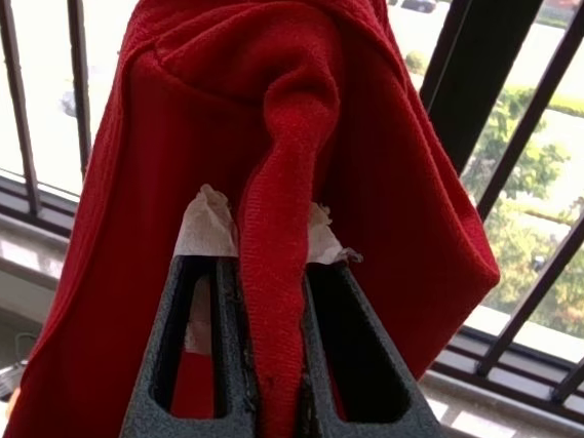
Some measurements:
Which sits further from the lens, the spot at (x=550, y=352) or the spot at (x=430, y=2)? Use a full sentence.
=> Of the spot at (x=430, y=2) and the spot at (x=550, y=352), the more distant from the viewpoint is the spot at (x=550, y=352).
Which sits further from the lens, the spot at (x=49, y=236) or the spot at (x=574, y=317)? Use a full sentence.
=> Of the spot at (x=574, y=317) and the spot at (x=49, y=236), the more distant from the viewpoint is the spot at (x=49, y=236).
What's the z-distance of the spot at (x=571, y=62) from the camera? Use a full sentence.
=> In camera coordinates, the spot at (x=571, y=62) has a depth of 749 millimetres.
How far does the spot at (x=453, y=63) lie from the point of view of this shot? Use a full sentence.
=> Looking through the camera, the spot at (x=453, y=63) is about 780 millimetres away.
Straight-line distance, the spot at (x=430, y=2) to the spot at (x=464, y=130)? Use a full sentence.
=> The spot at (x=464, y=130) lies at a distance from the spot at (x=430, y=2) of about 153 millimetres.
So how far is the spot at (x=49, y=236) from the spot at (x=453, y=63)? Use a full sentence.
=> Measured point to point, the spot at (x=49, y=236) and the spot at (x=453, y=63) are 867 millimetres apart.
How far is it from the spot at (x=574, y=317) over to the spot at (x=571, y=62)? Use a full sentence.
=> The direct distance between the spot at (x=574, y=317) and the spot at (x=571, y=62) works out to 366 millimetres.
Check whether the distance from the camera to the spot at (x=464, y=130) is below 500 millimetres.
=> nope
